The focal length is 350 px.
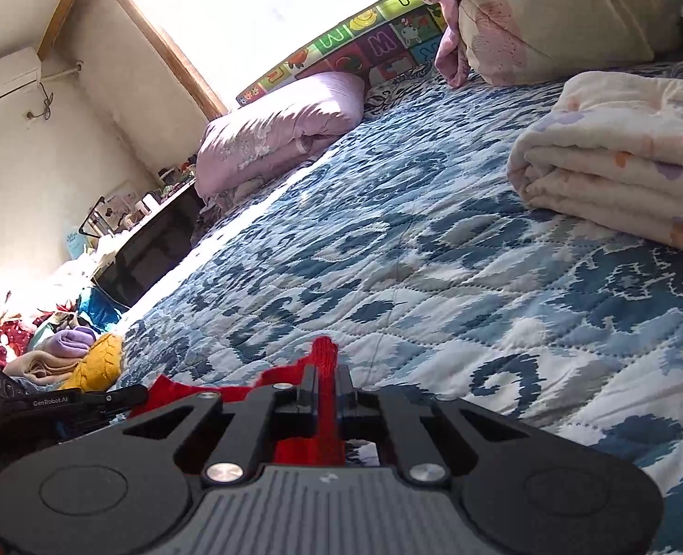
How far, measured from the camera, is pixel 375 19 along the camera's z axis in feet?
3.878

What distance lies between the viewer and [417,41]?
1.227 metres

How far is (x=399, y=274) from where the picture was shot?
0.283 meters

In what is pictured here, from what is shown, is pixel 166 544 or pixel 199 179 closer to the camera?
pixel 166 544

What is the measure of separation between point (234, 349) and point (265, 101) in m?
1.105

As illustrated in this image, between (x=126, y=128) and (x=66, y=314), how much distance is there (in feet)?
4.803

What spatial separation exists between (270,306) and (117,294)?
143.3 centimetres

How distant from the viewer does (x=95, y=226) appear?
59.91 inches

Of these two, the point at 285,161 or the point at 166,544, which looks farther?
the point at 285,161

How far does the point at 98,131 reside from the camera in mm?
1817

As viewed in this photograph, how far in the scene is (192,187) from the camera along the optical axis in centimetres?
167.6

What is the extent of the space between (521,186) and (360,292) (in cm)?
16.8

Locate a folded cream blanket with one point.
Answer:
[619, 153]

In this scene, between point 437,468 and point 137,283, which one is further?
point 137,283

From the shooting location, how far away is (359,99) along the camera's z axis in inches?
49.04

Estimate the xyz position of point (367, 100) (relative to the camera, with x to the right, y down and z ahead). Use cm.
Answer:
(11.9, -77.7, 137.7)

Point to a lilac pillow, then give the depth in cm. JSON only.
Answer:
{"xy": [279, 126], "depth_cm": 106.2}

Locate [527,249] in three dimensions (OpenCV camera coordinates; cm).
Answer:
(13.2, -2.1, 22.0)

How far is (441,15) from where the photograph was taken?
1.104 metres
